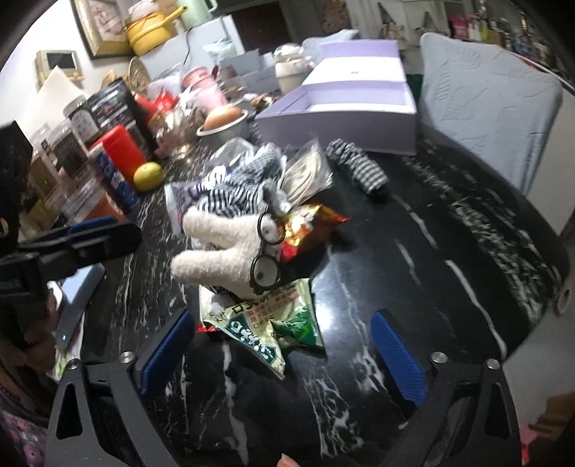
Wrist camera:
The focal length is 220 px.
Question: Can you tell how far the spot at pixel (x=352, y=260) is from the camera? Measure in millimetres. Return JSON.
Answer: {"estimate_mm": 164}

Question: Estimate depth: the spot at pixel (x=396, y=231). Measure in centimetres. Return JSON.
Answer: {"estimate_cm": 16.8}

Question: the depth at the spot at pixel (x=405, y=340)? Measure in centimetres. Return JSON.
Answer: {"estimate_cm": 7.8}

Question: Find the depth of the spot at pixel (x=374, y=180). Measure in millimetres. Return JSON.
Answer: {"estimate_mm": 188}

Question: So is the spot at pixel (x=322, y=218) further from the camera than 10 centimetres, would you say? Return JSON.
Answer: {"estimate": true}

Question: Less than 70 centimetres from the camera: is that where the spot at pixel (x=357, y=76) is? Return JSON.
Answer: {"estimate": true}

